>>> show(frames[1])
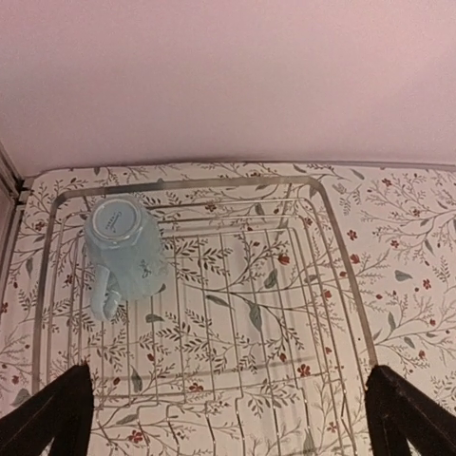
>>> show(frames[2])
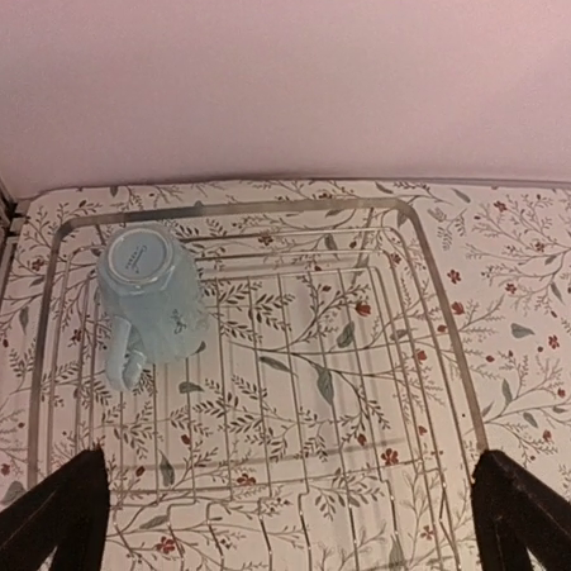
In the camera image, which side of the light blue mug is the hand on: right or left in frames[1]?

Right.

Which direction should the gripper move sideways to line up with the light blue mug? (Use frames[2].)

Left.

